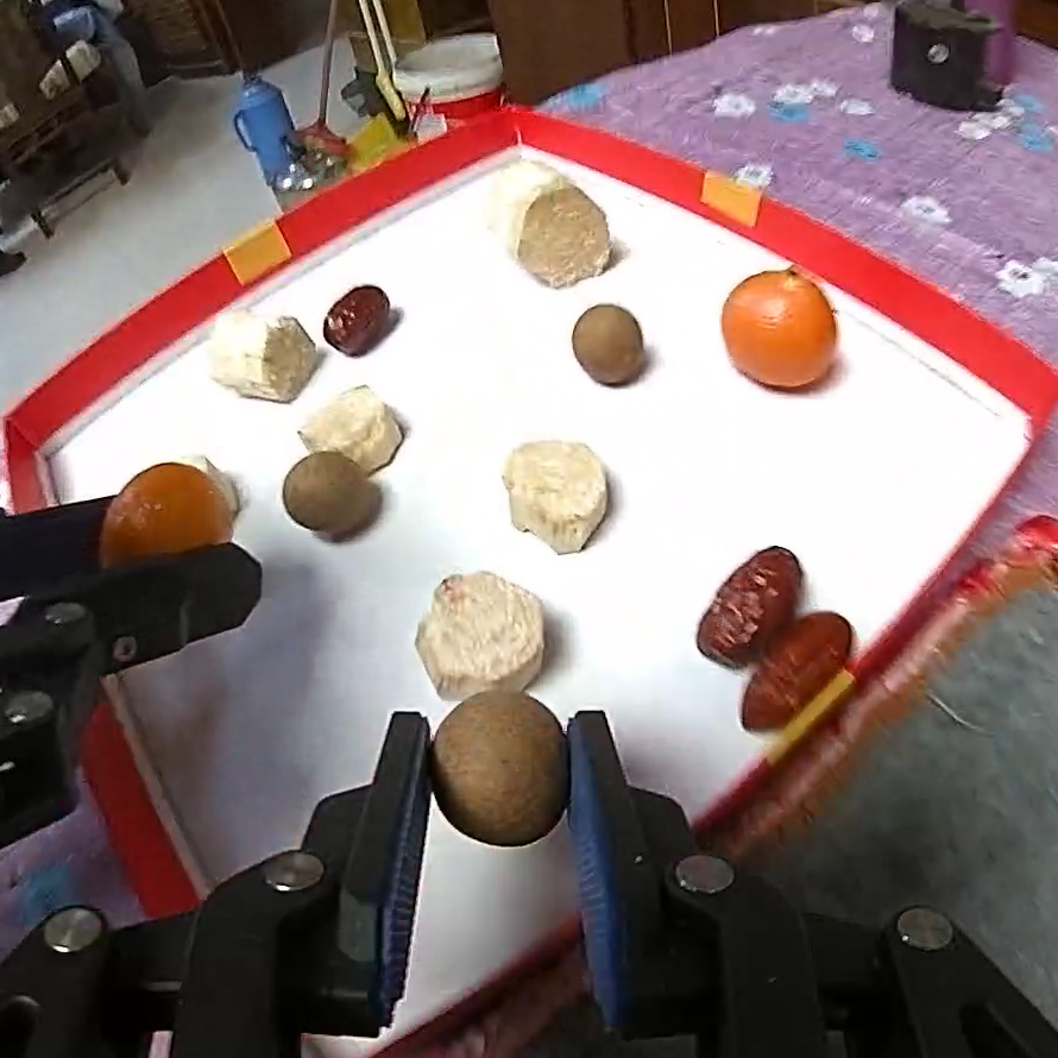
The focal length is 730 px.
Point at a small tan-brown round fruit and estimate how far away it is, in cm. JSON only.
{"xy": [497, 748], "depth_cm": 11.0}
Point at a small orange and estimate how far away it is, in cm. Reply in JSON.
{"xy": [781, 325], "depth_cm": 18.2}
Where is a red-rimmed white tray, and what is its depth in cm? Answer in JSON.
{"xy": [873, 474], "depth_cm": 17.9}
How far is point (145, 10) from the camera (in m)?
2.89
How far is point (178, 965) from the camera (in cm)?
6.3
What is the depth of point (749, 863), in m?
0.13
